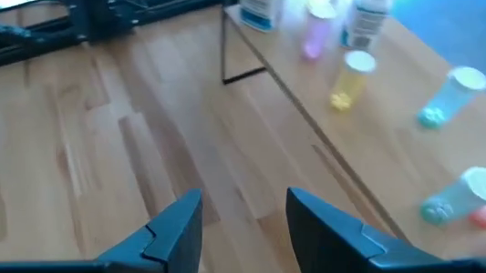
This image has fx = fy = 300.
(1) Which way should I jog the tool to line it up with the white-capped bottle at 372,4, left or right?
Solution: Right
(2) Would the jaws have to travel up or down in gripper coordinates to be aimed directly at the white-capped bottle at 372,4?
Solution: Up
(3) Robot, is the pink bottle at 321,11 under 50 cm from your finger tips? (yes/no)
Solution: Yes
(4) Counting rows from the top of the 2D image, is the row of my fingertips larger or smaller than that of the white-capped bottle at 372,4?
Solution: Larger
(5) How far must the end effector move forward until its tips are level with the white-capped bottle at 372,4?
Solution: 25.2 cm
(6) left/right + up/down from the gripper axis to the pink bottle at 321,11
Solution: 9.3 cm to the right; 8.3 cm up
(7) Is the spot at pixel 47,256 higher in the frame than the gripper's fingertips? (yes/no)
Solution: No
